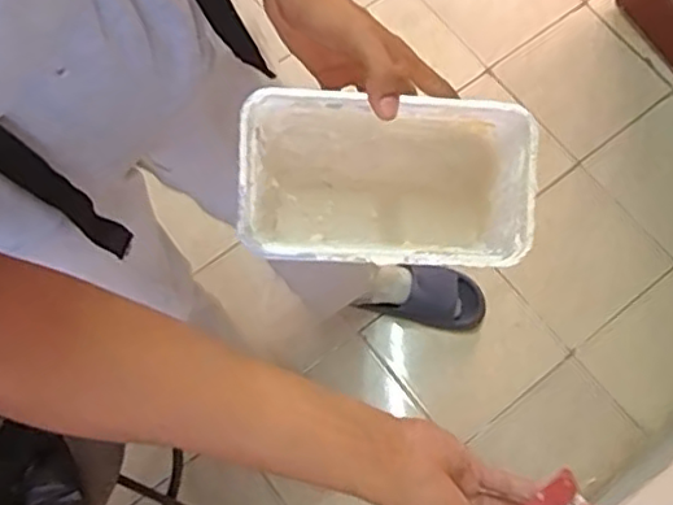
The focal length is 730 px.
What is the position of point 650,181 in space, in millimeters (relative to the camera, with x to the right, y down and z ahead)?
(675, -153, 1505)

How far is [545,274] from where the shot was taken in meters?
1.44

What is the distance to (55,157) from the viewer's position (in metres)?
0.55

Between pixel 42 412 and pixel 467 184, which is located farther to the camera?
pixel 467 184

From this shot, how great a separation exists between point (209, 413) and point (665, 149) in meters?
1.39

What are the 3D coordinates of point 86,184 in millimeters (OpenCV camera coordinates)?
(-185, -49, 593)

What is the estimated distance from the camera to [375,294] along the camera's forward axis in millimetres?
1380

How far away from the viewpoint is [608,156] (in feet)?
5.02

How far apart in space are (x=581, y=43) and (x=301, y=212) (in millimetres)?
1240

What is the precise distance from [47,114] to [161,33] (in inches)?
4.09

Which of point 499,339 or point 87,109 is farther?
point 499,339

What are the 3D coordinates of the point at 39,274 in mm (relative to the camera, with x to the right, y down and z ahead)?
(-159, 13, 429)

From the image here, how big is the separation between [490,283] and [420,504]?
40.21 inches

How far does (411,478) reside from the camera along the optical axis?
44.6cm

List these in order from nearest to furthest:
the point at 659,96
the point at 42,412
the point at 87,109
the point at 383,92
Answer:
the point at 42,412 < the point at 383,92 < the point at 87,109 < the point at 659,96

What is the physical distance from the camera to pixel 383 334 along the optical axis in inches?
56.46

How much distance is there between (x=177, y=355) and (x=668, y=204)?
1321mm

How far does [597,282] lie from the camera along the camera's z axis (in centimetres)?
143.5

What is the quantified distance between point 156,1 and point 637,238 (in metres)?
1.18

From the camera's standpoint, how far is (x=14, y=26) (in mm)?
384

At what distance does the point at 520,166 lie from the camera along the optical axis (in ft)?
1.66

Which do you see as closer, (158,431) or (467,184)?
(158,431)

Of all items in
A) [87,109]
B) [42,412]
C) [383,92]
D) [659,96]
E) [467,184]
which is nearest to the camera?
[42,412]
